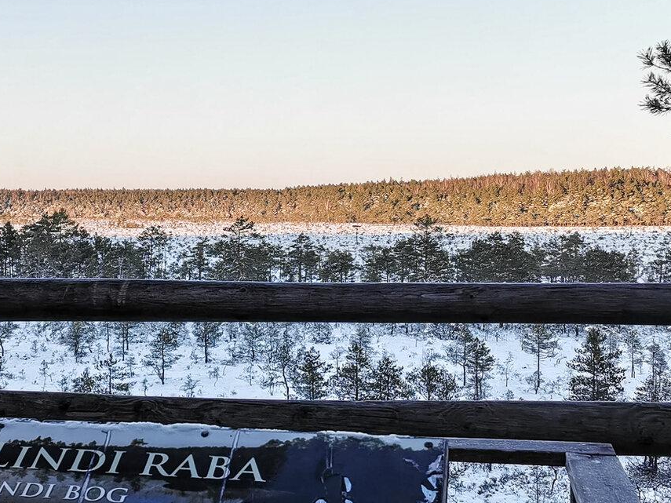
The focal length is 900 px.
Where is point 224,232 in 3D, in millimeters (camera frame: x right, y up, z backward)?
(-4191, 712, -33717)

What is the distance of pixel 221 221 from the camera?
1553 inches

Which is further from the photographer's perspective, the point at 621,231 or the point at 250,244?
the point at 621,231

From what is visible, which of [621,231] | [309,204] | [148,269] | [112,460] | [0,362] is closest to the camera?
[112,460]

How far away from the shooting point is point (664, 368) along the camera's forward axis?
70.6 feet

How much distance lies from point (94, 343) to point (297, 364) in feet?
21.3

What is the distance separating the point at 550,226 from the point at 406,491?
126 feet

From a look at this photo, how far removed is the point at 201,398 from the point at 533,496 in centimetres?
1516

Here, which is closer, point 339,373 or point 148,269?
point 339,373

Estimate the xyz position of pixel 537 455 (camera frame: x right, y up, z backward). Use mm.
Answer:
(464, -478, -2195)

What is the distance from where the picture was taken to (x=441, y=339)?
26206mm

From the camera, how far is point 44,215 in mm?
28973

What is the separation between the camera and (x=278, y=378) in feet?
69.8

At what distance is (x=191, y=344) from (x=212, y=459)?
23.4 meters

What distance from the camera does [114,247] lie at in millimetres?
27436

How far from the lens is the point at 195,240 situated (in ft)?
111

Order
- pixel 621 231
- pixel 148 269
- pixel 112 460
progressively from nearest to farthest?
1. pixel 112 460
2. pixel 148 269
3. pixel 621 231

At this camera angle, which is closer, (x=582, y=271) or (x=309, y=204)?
(x=582, y=271)

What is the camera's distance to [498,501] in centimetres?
1610

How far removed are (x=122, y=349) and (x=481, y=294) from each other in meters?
21.8

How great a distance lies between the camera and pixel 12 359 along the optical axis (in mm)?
22935

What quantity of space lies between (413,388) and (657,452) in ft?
56.1

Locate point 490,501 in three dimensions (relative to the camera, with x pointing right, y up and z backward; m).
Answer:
(2.59, -4.26, -15.87)
